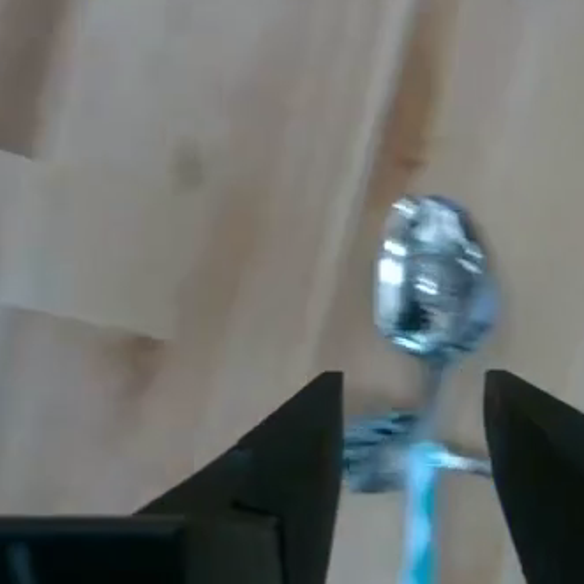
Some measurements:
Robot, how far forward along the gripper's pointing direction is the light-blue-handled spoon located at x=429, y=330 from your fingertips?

Around 0.07 metres forward.

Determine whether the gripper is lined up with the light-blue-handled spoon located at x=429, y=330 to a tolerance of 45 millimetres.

Yes

